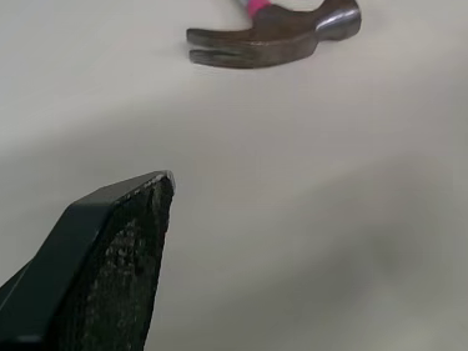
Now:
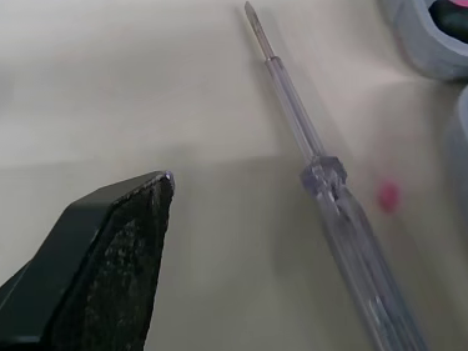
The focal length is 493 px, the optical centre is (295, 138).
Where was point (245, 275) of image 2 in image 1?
out of view
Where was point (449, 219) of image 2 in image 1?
out of view
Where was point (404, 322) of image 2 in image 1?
out of view
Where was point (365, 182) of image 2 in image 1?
out of view
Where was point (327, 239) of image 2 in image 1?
out of view
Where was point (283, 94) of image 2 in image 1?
out of view
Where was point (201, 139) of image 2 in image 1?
out of view
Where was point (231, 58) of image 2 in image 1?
out of view
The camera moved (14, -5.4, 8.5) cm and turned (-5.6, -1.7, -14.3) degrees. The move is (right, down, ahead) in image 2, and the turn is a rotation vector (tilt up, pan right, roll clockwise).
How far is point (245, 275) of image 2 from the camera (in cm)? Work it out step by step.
Match in image 1: out of view, so can't triangulate
Depth by eye ~ 11.6 cm
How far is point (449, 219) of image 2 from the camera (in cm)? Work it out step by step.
Match in image 1: out of view, so can't triangulate
Depth by eye ~ 12.9 cm
